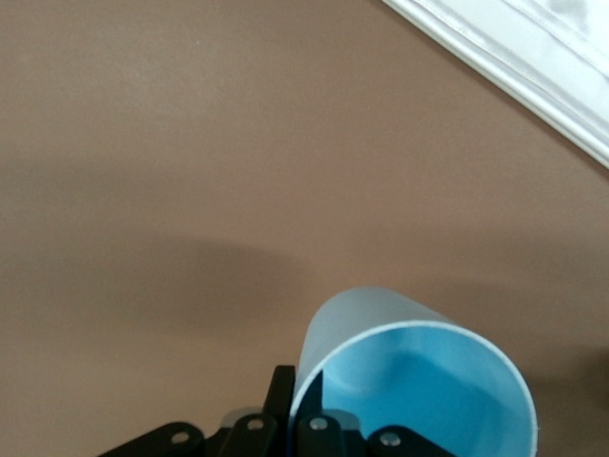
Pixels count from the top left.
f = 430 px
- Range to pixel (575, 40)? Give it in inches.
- Around 11.0 in.
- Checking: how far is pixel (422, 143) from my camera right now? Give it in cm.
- About 30.4 cm from the camera.
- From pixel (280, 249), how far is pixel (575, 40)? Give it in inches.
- I'd say 9.7 in.
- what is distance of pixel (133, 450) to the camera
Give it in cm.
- I'd estimate 10.4 cm.
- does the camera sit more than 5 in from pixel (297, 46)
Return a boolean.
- true
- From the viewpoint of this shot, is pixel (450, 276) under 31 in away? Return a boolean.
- true
